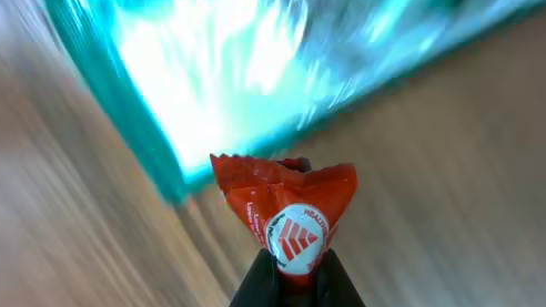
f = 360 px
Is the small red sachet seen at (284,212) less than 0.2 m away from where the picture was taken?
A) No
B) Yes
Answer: B
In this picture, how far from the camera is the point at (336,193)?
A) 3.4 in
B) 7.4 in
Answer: A
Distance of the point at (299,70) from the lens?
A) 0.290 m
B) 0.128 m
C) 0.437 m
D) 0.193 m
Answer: B
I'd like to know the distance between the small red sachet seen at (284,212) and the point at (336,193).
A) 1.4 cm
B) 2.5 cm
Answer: A
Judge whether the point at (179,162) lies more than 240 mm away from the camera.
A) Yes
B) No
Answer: B
